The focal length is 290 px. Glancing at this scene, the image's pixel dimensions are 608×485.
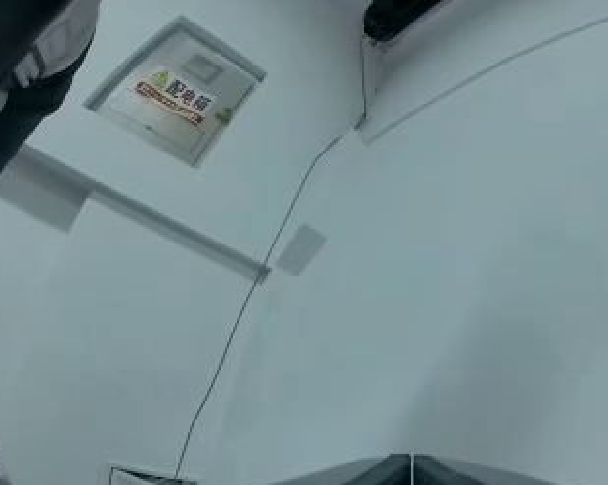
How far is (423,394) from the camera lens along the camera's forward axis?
1.352 feet

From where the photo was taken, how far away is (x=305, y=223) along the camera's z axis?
108.4 cm

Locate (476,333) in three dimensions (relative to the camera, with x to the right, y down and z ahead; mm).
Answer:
(260, 137, 385)

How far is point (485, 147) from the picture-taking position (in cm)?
58.9

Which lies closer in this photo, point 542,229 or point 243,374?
point 542,229

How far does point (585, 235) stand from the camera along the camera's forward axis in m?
0.298

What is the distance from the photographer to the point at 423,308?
51.1 cm

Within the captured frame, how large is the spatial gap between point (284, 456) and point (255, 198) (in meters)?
0.835

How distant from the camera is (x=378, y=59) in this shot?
161.1cm

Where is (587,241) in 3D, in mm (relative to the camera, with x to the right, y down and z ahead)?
(387, -22, 291)

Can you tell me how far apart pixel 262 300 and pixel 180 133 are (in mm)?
656

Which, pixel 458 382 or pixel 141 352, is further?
pixel 141 352

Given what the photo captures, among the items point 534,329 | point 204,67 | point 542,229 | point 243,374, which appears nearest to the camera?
point 534,329

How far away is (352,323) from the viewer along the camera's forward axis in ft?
2.237

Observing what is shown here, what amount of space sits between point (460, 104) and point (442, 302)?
640 mm

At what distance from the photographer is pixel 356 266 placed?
796 millimetres

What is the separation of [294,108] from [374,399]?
1.187 m

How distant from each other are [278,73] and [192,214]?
2.430ft

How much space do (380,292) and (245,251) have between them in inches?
21.76

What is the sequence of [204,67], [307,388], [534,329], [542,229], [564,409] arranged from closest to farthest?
[564,409], [534,329], [542,229], [307,388], [204,67]

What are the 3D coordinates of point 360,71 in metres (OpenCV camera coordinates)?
(0.244, -0.915, 1.516)

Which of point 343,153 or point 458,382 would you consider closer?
point 458,382

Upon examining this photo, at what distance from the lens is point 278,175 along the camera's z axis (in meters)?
1.179
